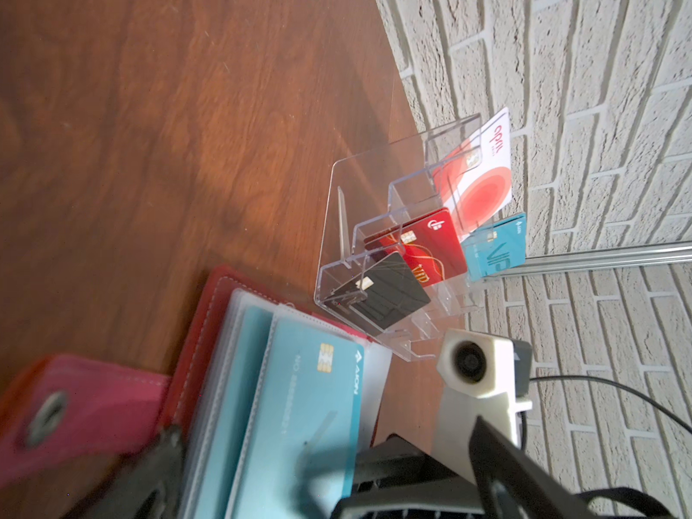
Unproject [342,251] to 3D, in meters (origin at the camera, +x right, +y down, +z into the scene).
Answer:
(-0.003, -0.004, 0.182)

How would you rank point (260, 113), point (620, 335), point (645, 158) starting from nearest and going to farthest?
point (260, 113) < point (645, 158) < point (620, 335)

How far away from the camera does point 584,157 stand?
54.5cm

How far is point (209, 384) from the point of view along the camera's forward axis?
3.84 inches

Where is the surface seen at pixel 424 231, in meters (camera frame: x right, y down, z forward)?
(0.048, -0.016, 0.187)

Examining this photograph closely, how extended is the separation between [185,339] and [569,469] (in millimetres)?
829

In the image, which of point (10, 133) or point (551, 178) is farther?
point (551, 178)

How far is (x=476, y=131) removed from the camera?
182 millimetres

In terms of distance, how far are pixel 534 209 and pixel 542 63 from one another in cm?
31.9

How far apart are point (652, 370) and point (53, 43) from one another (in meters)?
0.952

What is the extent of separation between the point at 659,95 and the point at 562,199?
21.0 centimetres

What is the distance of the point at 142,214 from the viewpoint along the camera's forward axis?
93 mm

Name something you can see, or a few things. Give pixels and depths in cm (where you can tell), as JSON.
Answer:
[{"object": "teal card", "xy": [306, 405], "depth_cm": 11.2}, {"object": "card holder", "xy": [193, 350], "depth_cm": 10.1}, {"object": "clear acrylic stand", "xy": [342, 215]}]

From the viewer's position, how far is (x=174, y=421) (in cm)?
9.2

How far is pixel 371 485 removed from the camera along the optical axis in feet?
0.452

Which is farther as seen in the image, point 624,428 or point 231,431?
point 624,428

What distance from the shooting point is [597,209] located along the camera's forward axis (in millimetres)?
650

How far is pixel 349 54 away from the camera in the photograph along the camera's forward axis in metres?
0.273
